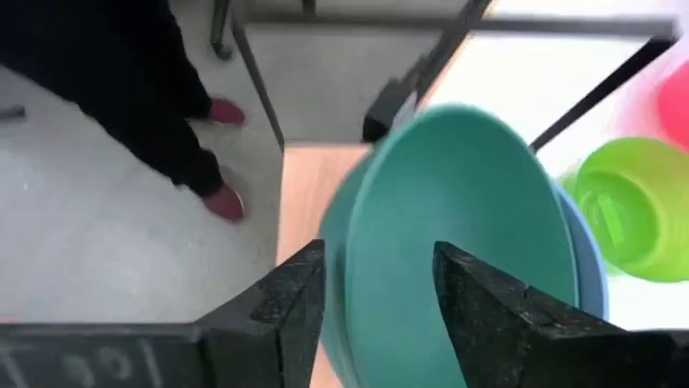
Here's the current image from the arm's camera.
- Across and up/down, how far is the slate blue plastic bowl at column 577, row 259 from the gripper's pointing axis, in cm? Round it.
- 11 cm to the right, 4 cm down
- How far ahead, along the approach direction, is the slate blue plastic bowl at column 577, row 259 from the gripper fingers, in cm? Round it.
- 7 cm
